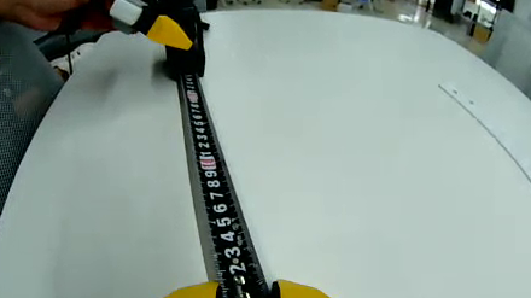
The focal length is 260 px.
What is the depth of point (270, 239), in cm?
14.5
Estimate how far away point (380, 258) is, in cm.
13.3
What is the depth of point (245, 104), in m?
0.244
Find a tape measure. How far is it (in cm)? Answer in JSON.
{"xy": [227, 245], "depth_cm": 12.9}
